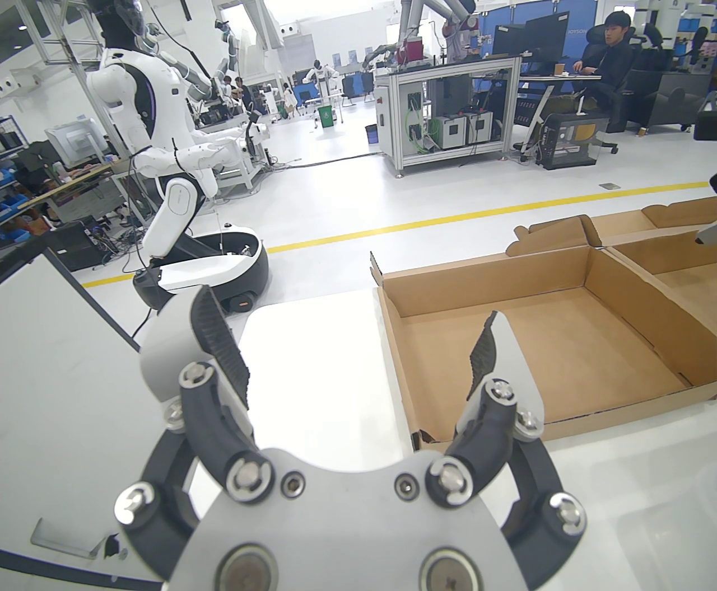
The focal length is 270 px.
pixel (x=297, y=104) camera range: 6.1 m
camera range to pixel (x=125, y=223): 3.1 m
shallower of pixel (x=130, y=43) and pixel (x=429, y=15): pixel (x=130, y=43)
